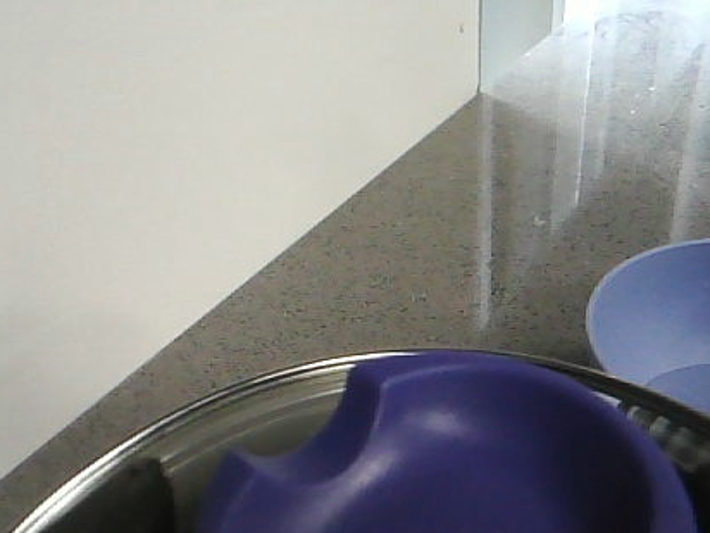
Input: Does the spot at pixel (614, 111) lie farther from the camera than the spot at pixel (614, 314)? (Y/N)
Output: Y.
Input: Does the spot at pixel (388, 371) lie farther from the camera than the spot at pixel (180, 43)? (Y/N)
Output: N.
Input: Does the spot at pixel (438, 409) lie farther from the camera than the spot at pixel (700, 340)? (Y/N)
Output: N.
Input: How far is the spot at pixel (614, 111) located from the spot at pixel (336, 33)? I need it in mm.
Output: 277 millimetres.
Input: What's the camera depth reading for the spot at pixel (336, 33)? I need it in mm.
Output: 530 millimetres.
